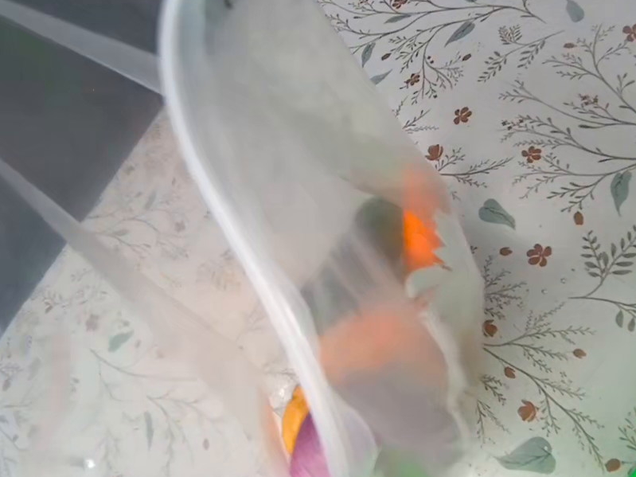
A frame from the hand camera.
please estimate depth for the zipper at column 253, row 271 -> 3.9 inches.
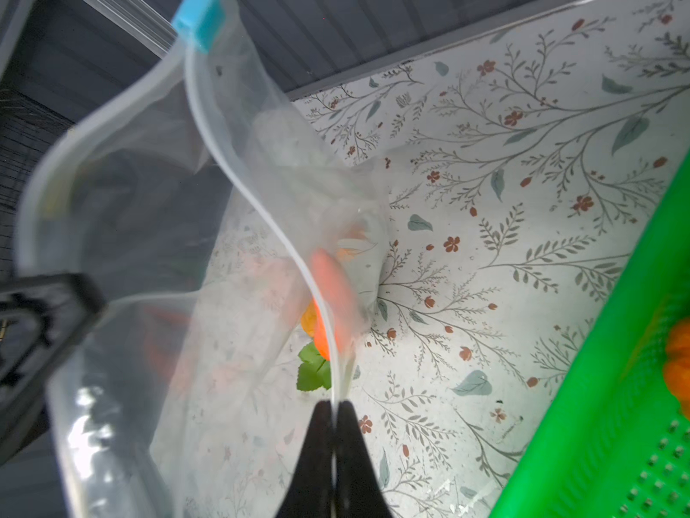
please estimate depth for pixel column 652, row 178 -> 8.8 inches.
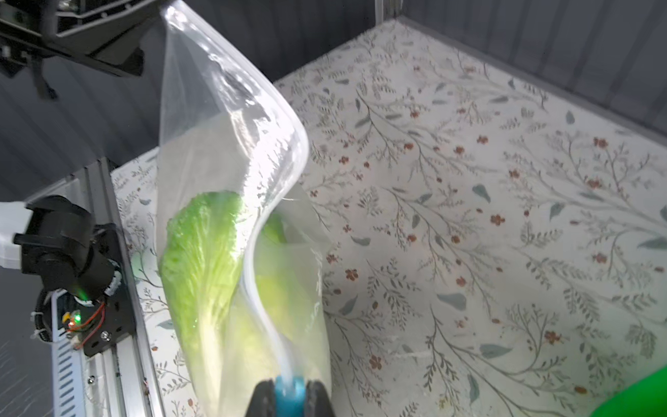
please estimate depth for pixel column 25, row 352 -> 17.3 inches.
